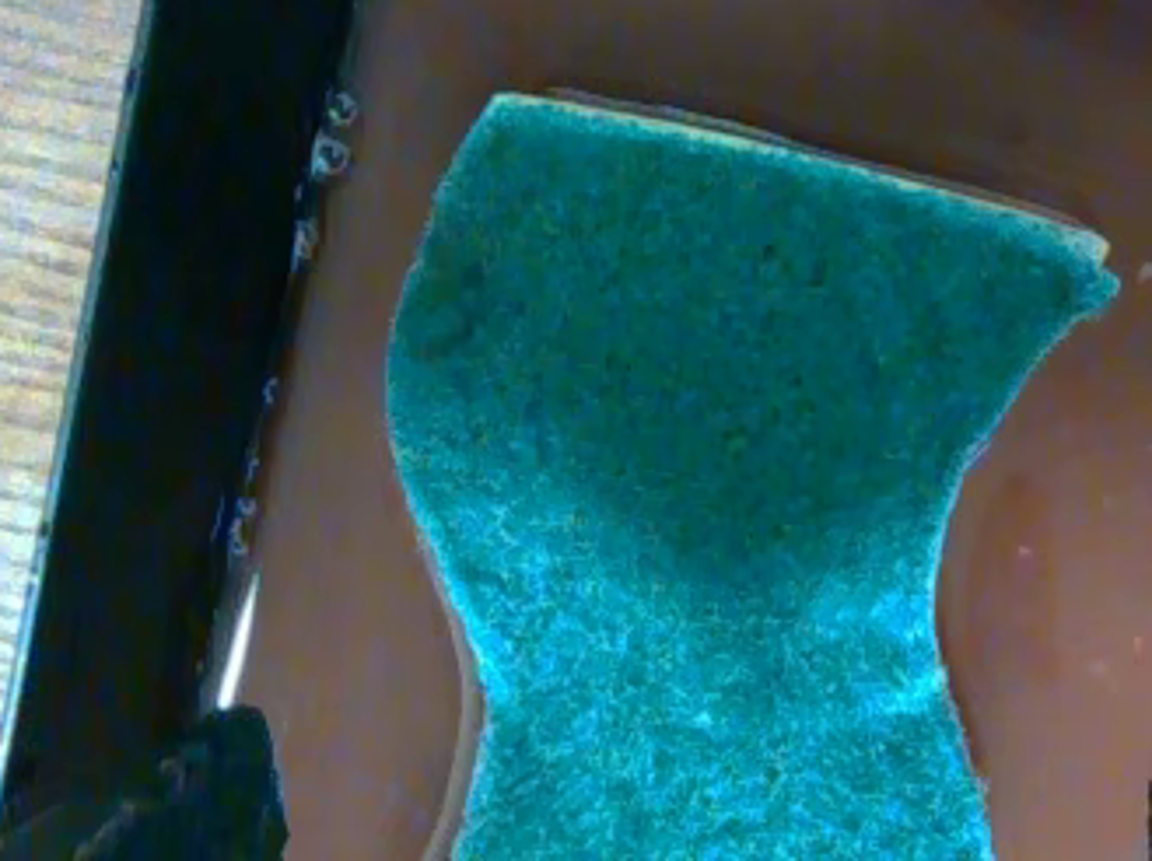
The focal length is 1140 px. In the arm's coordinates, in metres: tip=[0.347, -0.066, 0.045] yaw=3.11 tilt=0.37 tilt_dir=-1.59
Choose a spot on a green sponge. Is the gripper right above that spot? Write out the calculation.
Green sponge: at (723, 334)
Where the gripper would land: (713, 657)
Gap right in the image: about 0.001 m
Gap up in the image: about 0.036 m
Image right, in the arm's axes = (cos(yaw), sin(yaw)) = (cos(3.11), sin(3.11)) = (-1.000, 0.032)
Image up, in the arm's axes = (-sin(yaw), cos(yaw)) = (-0.032, -1.000)
Move = gap right * image right + gap up * image up = 0.001 * (-1.000, 0.032) + 0.036 * (-0.032, -1.000) = (-0.002, -0.036) m
Goal = tip + move = (0.347, -0.066) + (-0.002, -0.036) = (0.345, -0.102) m
Length of the move = sqrt((-0.002)^2 + (-0.036)^2) = 0.036 m
Lined up (within 0.02 m)? 0.036 >= 0.02, so no
